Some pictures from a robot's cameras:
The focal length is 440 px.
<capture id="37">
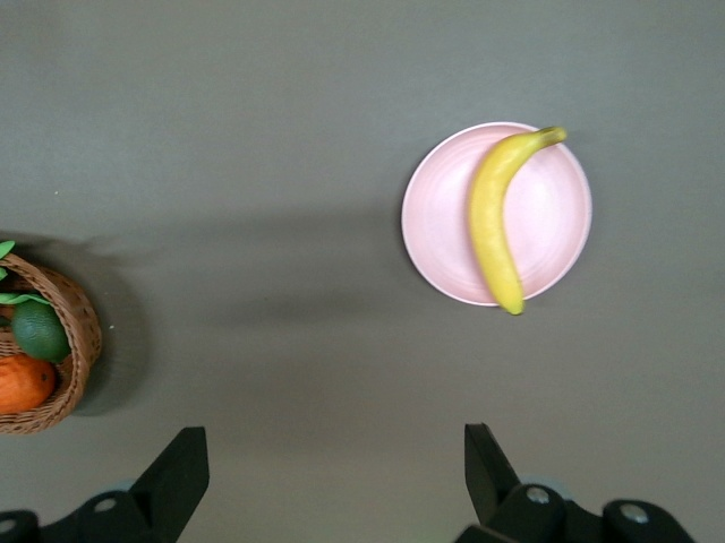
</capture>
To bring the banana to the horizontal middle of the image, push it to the left.
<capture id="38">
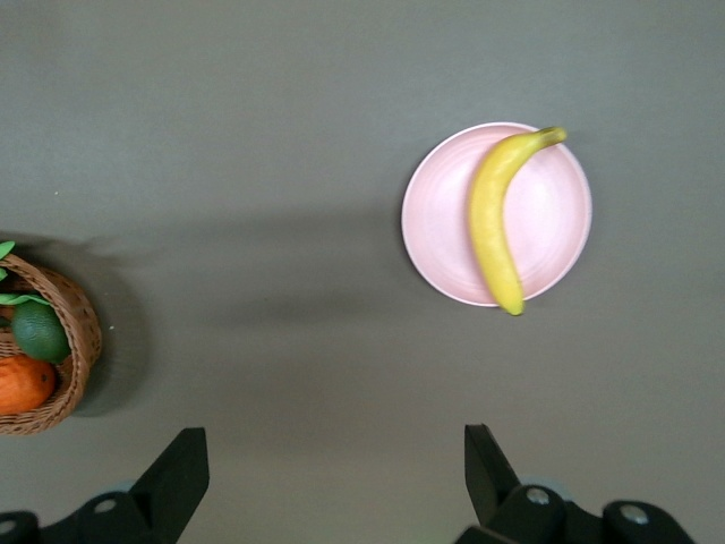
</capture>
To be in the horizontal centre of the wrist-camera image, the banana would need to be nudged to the left.
